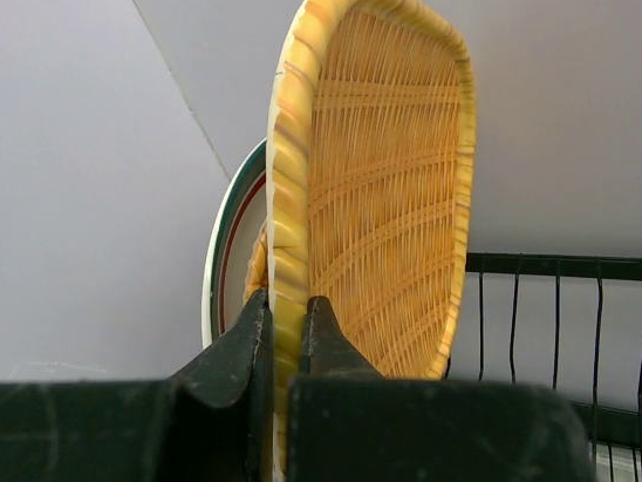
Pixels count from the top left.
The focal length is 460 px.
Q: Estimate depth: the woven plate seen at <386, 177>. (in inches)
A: Its depth is about 8.0in.
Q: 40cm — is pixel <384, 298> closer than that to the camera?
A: Yep.
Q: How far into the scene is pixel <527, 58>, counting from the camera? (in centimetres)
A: About 23.8cm.
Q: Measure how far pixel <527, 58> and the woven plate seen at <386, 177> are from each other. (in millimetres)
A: It comes to 108mm.
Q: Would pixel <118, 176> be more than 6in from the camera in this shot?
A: Yep.
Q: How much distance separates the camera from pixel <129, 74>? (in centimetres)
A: Pixel <129, 74> sits about 30.3cm away.
